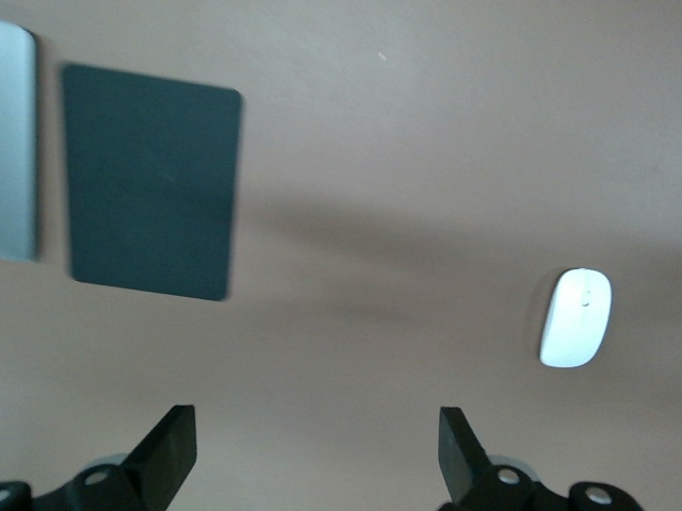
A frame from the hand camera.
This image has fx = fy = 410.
Q: gap between jaw tips and the white mouse at 579,311? Answer in a sentence.
A: That's about 35.2 cm.
